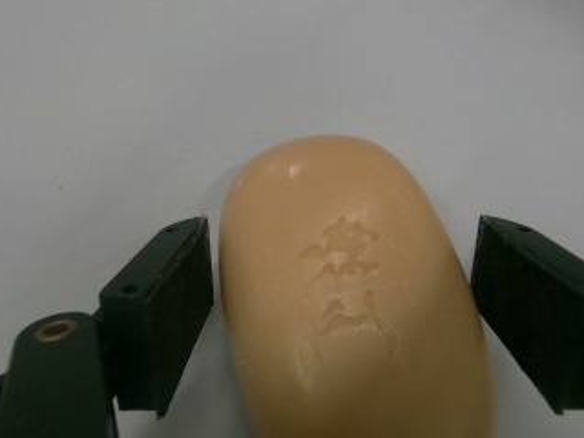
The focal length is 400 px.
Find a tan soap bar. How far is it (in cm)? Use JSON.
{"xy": [362, 356], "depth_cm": 8.2}
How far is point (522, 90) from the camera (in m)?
0.142
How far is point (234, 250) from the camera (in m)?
0.084
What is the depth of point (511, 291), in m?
0.079
